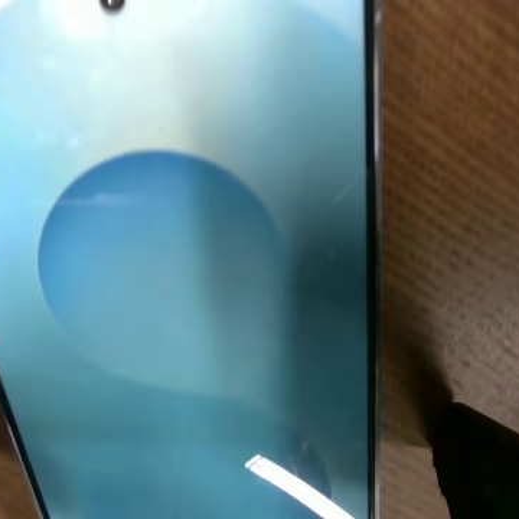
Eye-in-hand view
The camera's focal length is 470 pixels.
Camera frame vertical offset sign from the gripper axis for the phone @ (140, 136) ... Up
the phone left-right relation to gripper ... Left
